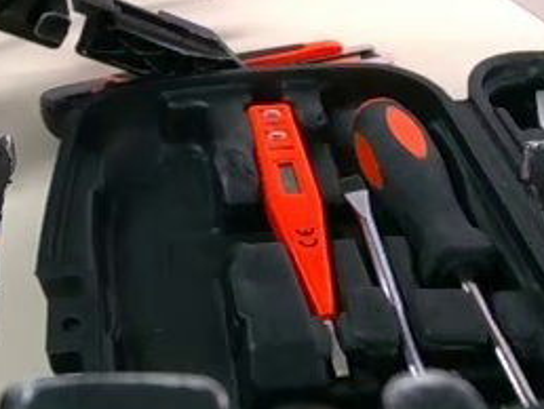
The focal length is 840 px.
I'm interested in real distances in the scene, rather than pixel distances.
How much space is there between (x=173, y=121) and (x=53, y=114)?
0.164 feet

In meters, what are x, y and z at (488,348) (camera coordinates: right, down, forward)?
(0.056, 0.037, 0.226)

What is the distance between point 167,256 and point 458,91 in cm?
16.7

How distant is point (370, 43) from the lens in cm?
40.0

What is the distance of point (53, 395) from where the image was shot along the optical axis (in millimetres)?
51

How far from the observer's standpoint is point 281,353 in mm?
219

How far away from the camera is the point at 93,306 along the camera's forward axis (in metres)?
0.23

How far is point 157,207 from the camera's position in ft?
0.92

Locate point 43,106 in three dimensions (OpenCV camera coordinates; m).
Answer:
(-0.089, -0.039, 0.321)

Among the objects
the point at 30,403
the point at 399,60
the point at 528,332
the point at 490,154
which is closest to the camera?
the point at 30,403

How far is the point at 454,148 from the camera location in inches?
11.38

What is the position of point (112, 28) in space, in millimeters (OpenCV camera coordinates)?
(-58, -65, 300)

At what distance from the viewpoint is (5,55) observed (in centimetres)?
38.1

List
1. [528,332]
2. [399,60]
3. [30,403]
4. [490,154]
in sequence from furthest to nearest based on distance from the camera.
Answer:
[399,60], [490,154], [528,332], [30,403]

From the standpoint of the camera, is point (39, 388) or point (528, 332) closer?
point (39, 388)

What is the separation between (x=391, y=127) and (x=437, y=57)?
0.11 meters

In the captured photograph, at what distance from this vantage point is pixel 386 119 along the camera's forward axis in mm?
292

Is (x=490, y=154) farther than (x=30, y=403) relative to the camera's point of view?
Yes

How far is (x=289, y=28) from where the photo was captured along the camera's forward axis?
41.2 centimetres

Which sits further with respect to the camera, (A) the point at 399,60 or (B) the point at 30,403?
(A) the point at 399,60

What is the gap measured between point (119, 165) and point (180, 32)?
0.06m

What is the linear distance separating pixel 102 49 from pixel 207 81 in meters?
0.04

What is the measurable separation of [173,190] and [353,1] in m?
0.20
